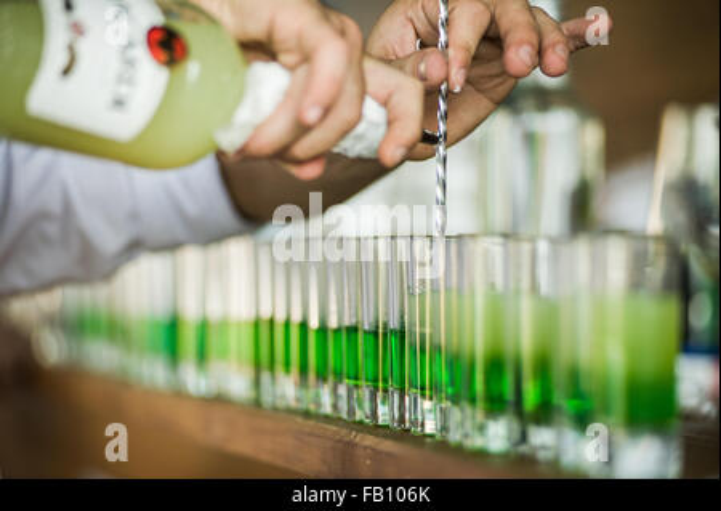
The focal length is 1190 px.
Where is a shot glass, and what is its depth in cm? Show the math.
Location: (627, 359)
Edge pixels: (620, 474), (630, 237)
Size in pixels = sqrt((630 - 620)^2 + (474 - 237)^2) = 237 px
True size ≈ 10.2 cm
Distance from the camera = focal length * true size / size in pixels = 1190 * 10.2 / 237 = 51.2 cm
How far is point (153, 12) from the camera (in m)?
0.470
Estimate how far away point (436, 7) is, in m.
0.530
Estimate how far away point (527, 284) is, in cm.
52.8
